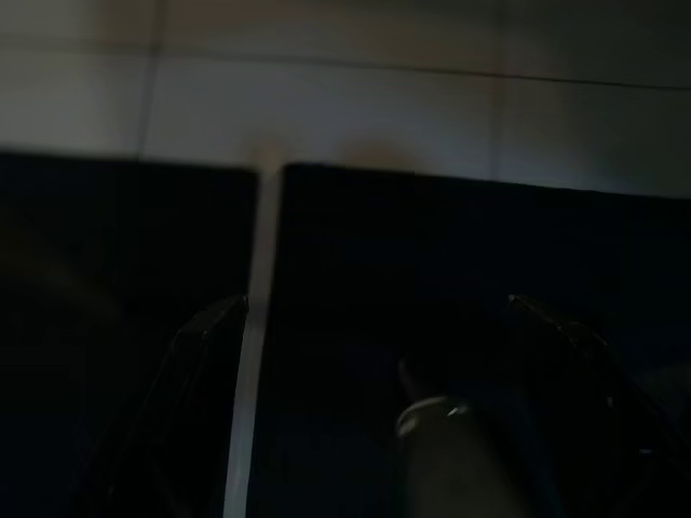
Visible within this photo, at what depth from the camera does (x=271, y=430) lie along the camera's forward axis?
0.569m

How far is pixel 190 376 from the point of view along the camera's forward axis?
73 mm

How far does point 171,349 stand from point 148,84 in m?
0.675

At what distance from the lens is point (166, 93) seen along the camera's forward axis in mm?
633

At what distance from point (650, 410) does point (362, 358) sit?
1.710 feet

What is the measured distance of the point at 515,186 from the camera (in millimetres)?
618

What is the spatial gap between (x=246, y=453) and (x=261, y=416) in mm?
52

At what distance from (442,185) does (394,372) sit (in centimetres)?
26.9

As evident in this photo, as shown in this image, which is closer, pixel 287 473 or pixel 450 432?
pixel 450 432

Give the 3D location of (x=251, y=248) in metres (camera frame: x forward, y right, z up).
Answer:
(0.599, -0.131, 0.015)

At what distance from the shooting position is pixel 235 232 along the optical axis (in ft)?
1.973

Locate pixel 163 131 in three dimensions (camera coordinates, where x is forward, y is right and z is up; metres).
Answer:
(0.625, -0.265, 0.186)

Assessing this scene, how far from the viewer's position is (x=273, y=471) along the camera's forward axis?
56.3 cm

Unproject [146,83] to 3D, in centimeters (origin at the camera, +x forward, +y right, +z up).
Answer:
(63.6, -29.6, 26.1)

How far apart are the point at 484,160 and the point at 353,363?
34.3 centimetres

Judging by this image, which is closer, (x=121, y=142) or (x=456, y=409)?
(x=456, y=409)

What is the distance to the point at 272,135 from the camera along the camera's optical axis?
62.2 cm

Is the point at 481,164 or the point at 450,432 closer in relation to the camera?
the point at 450,432

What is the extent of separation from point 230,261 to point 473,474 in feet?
1.478

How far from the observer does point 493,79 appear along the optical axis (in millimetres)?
645

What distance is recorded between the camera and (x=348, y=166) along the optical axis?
0.616m
